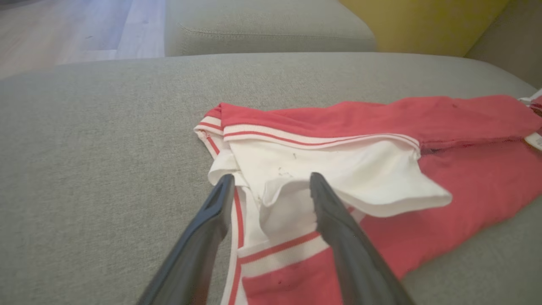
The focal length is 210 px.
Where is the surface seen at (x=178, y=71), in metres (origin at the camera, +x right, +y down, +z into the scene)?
(-0.113, -0.110, 0.250)

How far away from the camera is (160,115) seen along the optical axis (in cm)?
19.5

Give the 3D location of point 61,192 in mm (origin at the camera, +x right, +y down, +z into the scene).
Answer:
(-147, 22, 139)

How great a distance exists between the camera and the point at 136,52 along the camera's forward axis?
93.4 centimetres

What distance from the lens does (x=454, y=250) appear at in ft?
0.505

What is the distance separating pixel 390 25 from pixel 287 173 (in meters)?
0.662

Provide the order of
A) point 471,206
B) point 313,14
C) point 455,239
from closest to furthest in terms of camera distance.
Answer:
point 455,239
point 471,206
point 313,14

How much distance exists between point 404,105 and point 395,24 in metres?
0.505

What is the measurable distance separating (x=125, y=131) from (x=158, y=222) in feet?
0.313

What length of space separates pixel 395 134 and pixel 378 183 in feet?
0.163

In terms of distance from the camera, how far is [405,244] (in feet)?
0.433

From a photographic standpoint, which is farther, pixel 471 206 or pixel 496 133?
pixel 496 133

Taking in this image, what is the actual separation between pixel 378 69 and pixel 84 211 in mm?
387

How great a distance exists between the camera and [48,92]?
0.206 meters

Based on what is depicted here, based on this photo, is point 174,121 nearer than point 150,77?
Yes

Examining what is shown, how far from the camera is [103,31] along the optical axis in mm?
1011

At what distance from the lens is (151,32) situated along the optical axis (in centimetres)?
107.1

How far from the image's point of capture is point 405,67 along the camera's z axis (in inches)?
13.20

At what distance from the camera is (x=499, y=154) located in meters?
0.212

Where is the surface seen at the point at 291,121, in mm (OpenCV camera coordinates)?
(18, -36, 184)

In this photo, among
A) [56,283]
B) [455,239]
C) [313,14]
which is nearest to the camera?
[56,283]

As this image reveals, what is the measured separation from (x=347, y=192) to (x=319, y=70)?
221 millimetres

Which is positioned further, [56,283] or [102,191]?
[102,191]
